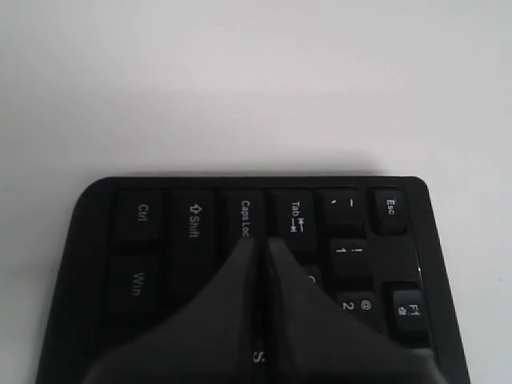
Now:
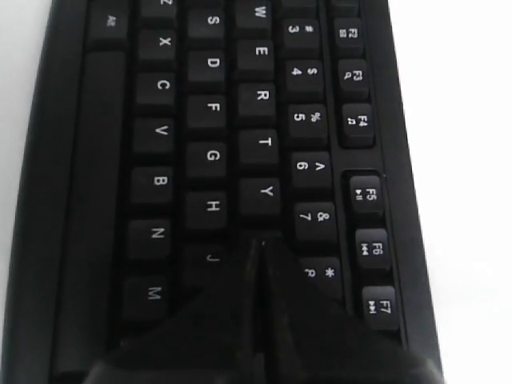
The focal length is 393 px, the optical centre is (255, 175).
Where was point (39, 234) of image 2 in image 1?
out of view
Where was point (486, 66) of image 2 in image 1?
out of view
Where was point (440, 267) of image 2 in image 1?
out of view
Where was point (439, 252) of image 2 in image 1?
out of view
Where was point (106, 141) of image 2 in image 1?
out of view
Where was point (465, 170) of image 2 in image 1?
out of view
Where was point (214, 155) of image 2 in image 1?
out of view
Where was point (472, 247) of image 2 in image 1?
out of view
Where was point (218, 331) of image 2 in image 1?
on the gripper
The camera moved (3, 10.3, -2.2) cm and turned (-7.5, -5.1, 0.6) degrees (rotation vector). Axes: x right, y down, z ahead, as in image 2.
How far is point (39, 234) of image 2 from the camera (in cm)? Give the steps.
In image 1: out of view, so can't triangulate
Depth by eye ≈ 13.6 cm
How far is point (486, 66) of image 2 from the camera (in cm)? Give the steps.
In image 1: out of view, so can't triangulate
Depth by eye ≈ 18.1 cm
